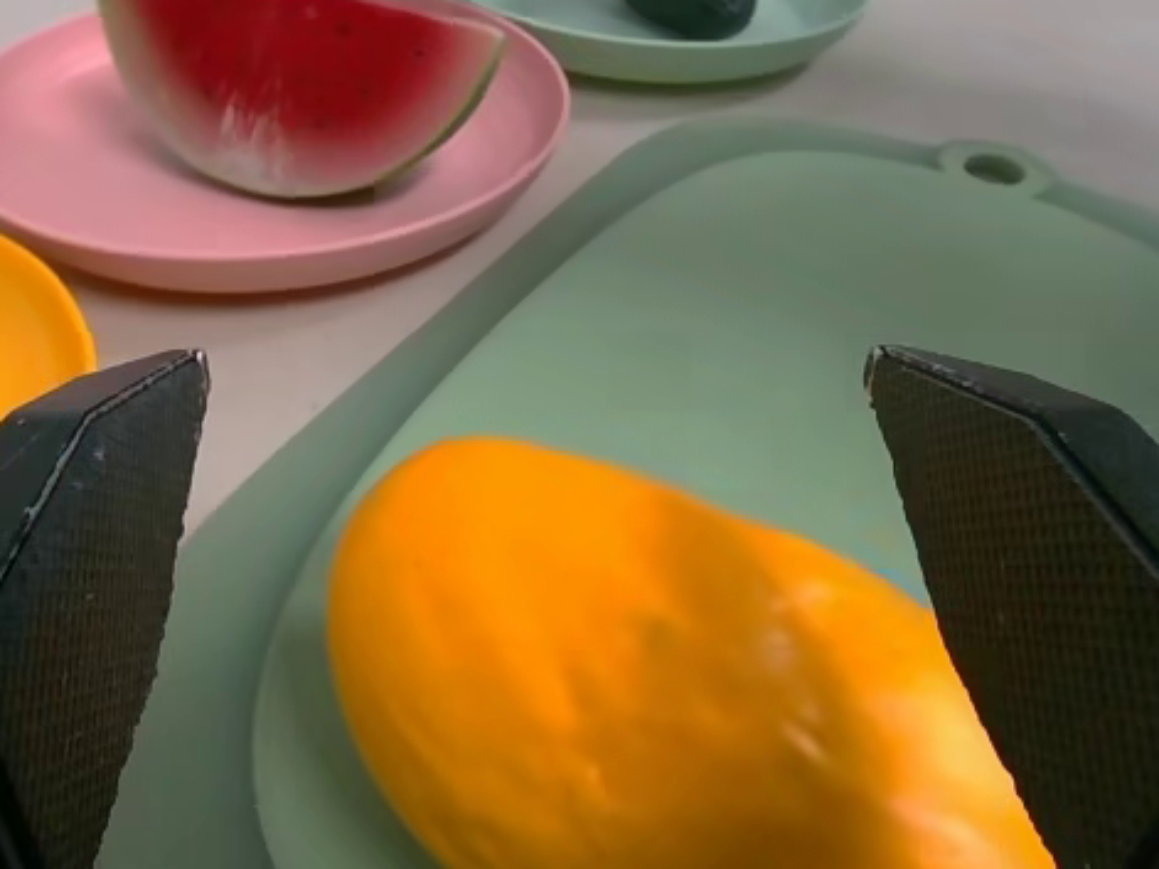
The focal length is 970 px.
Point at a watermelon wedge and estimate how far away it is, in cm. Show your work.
Location: (286, 89)
Edge pixels: (111, 49), (456, 128)
Size in pixels = sqrt((456 - 111)**2 + (128 - 49)**2) = 354 px
Actual size ~ 10.6 cm
Depth = focal length * actual size / size in pixels = 970 * 10.6 / 354 = 29.0 cm
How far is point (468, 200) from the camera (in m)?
0.265
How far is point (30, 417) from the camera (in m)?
0.076
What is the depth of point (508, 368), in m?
0.231
